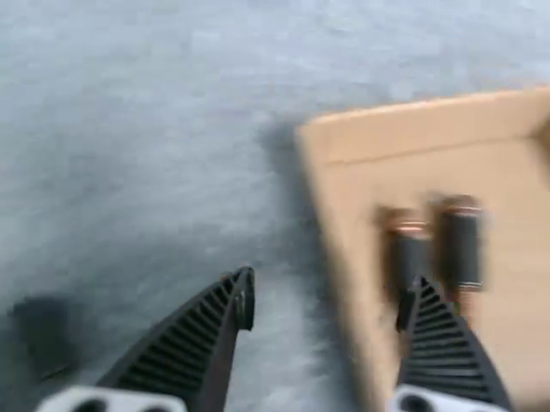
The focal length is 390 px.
How far does the spot at pixel <23, 208> lie from the point of view of this shot (inches)?
7.7 inches

how far is the spot at pixel <18, 101> from the spot at pixel <293, 270> in real life
Use inches.
7.2 inches

Compute the depth of the spot at pixel <325, 49> in camera coordinates. Use inches.
9.9 inches

